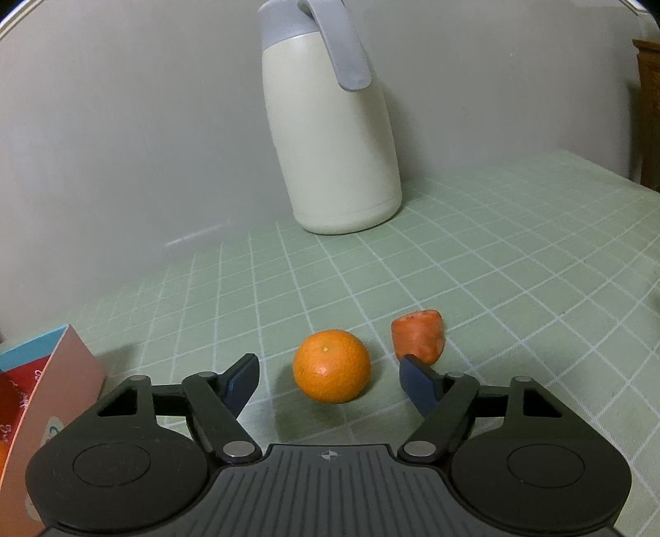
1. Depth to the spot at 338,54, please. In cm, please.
About 18.7 centimeters
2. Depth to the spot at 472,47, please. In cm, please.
About 34.2 centimeters
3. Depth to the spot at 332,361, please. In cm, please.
About 14.1 centimeters
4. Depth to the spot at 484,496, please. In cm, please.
About 4.2 centimeters
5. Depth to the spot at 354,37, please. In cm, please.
About 18.3 centimeters
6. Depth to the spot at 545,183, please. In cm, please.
About 33.4 centimeters
